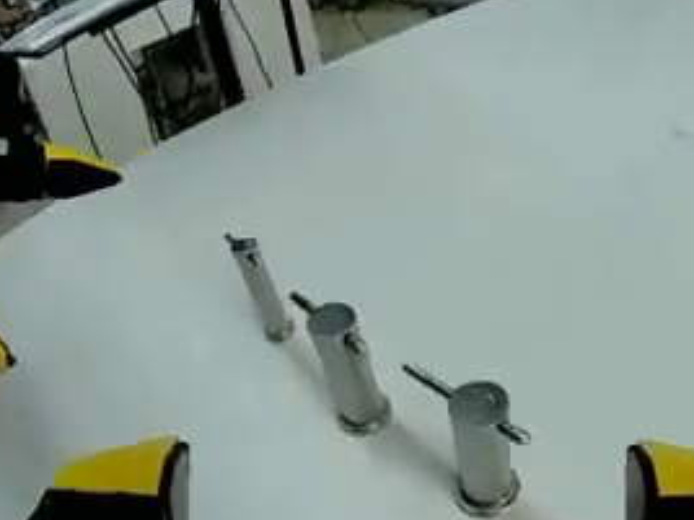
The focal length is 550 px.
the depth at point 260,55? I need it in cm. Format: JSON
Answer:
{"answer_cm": 209.7}
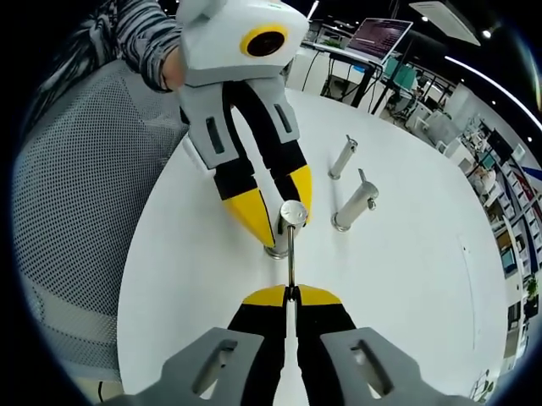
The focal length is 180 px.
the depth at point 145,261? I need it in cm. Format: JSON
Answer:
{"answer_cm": 12.9}
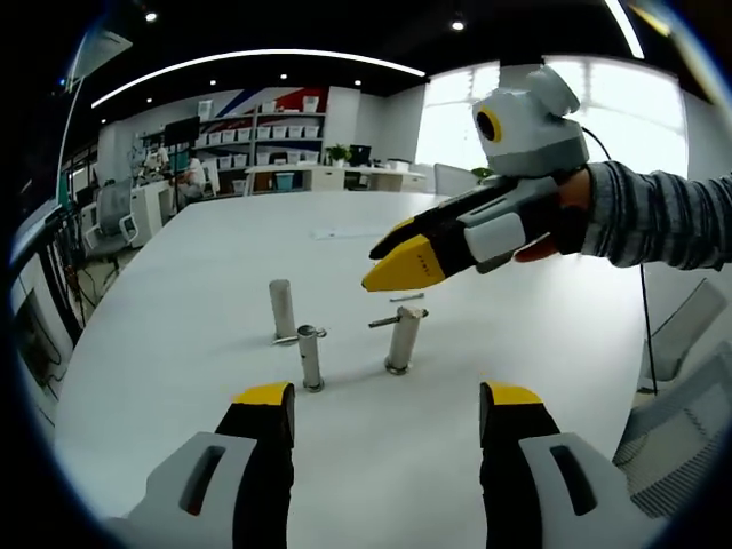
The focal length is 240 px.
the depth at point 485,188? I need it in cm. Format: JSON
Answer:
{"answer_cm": 16.1}
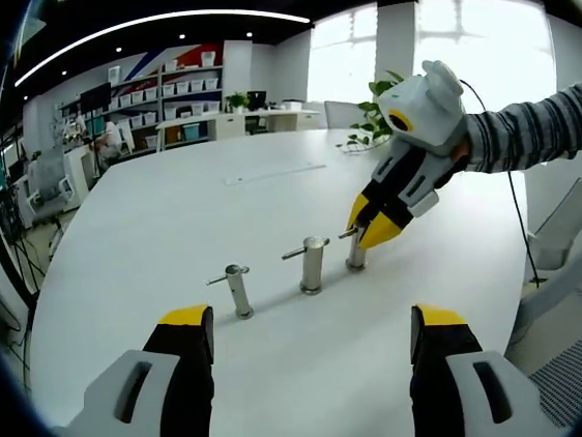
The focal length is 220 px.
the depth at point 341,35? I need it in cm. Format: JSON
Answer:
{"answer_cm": 272.4}
